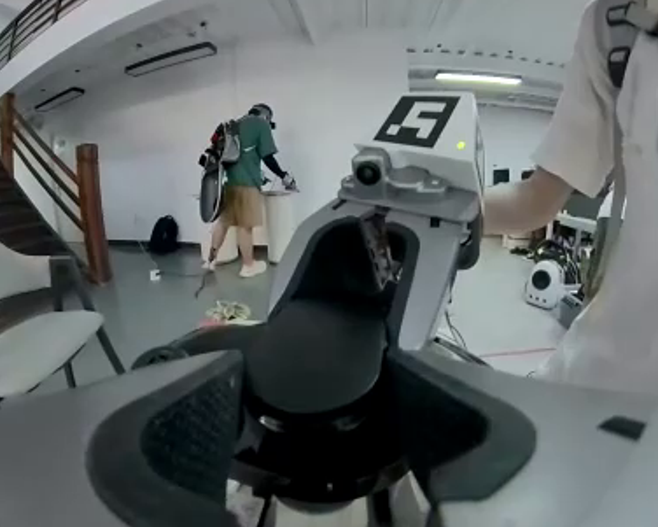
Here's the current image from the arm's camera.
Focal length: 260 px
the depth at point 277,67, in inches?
About 94.5 in.
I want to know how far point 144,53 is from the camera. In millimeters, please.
Estimated at 2098 mm.
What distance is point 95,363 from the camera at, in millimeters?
Its depth is about 1255 mm.
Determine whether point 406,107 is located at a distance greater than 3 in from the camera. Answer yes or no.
Yes.
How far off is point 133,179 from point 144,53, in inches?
approx 65.5 in
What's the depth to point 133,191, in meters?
I'd estimate 3.003 m.
